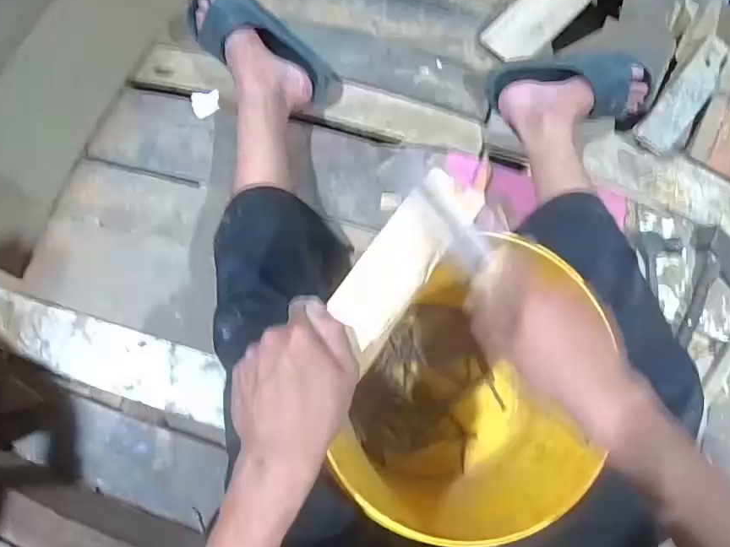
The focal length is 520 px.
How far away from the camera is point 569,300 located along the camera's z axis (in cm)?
32.7

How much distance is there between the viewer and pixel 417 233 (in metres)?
0.386

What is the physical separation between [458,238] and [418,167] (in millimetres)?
377

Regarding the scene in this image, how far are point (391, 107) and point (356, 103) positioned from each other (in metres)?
0.053

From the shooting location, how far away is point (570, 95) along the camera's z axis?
0.642 meters

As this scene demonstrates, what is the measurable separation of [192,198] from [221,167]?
6.4cm

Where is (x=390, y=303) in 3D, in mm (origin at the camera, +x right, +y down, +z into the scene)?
(18, 22, 377)

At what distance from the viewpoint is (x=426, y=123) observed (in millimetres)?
735

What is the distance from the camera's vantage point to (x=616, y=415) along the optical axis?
0.282 metres

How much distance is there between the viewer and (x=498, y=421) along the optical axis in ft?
2.052

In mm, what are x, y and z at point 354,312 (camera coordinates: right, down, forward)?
(-7, 28, 374)

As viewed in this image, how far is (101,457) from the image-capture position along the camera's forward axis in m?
0.603

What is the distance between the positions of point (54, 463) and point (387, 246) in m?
0.563

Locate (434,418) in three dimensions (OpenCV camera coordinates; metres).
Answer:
(0.085, 0.178, 0.621)

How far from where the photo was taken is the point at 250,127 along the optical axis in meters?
0.630

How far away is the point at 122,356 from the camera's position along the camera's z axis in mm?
636
